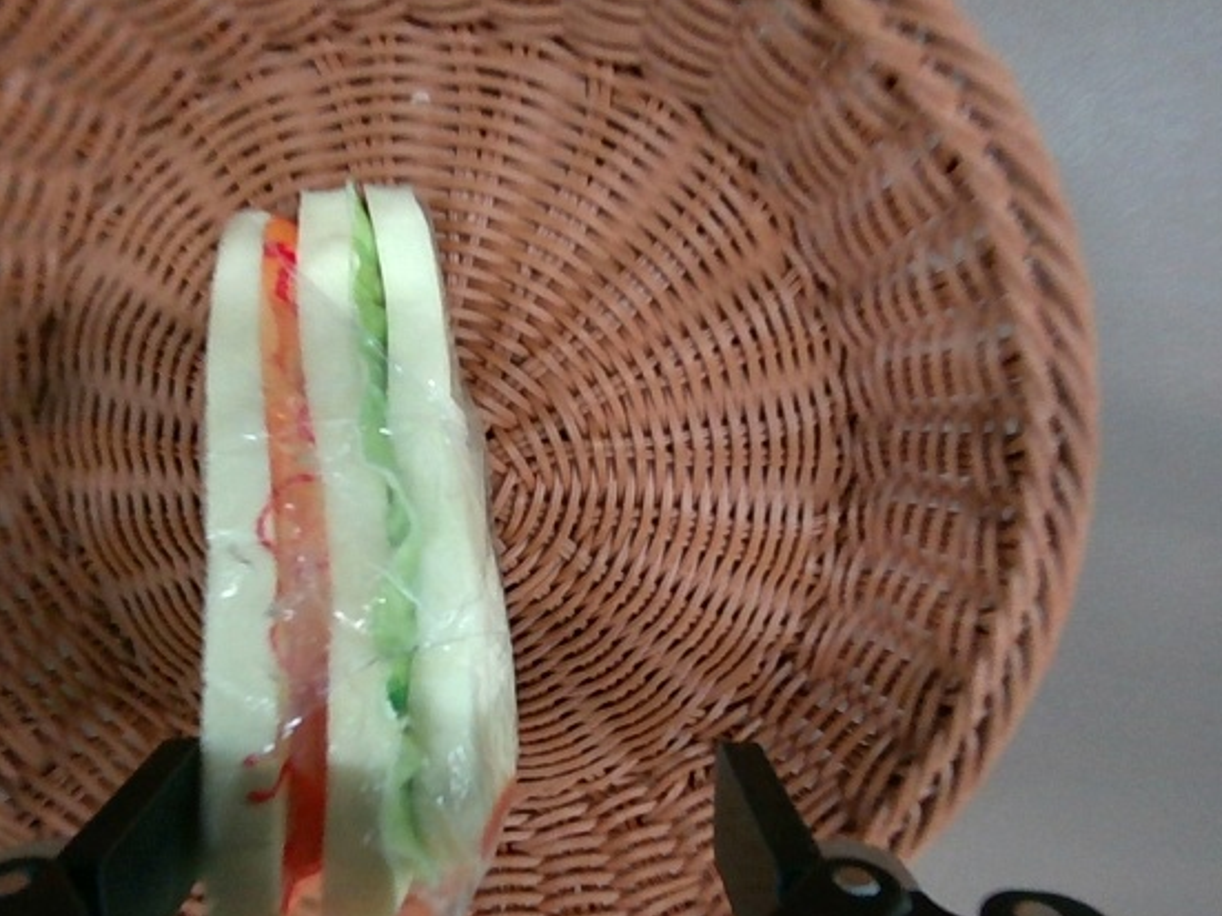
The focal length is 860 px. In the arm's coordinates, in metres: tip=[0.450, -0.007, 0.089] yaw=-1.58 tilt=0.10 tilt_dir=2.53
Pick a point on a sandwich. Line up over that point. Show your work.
Sandwich: pixel (353, 579)
Where the gripper would land: (470, 755)
Gap right in the picture ≈ -0.019 m
Gap up in the picture ≈ 0.037 m
Picture right, in the arm's axes = (cos(yaw), sin(yaw)) = (cos(-1.58), sin(-1.58)) = (-0.009, -1.000)
Picture up, in the arm's axes = (-sin(yaw), cos(yaw)) = (1.000, -0.009)
Move = gap right × picture right + gap up × picture up = -0.019 × (-0.009, -1.000) + 0.037 × (1.000, -0.009) = (0.037, 0.019) m
New position = tip + move = (0.450, -0.007) + (0.037, 0.019) = (0.487, 0.012) m
Length of the move = √(0.037² + 0.019²) = 0.042 m
Lined up to begin with (within 0.02 m)? 0.042 ≥ 0.02, so no
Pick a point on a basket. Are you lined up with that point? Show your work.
Basket: pixel (881, 378)
Where the gripper would land: (470, 755)
Gap right in the picture ≈ 0.093 m
Gap up in the picture ≈ 0.062 m
Picture right, in the arm's axes = (cos(yaw), sin(yaw)) = (cos(-1.58), sin(-1.58)) = (-0.009, -1.000)
Picture up, in the arm's axes = (-sin(yaw), cos(yaw)) = (1.000, -0.009)
Move = gap right × picture right + gap up × picture up = 0.093 × (-0.009, -1.000) + 0.062 × (1.000, -0.009) = (0.061, -0.094) m
New position = tip + move = (0.450, -0.007) + (0.061, -0.094) = (0.511, -0.101) m
Length of the move = √(0.061² + (-0.094)²) = 0.112 m
Lined up (within 0.02 m)? 0.112 ≥ 0.02, so no
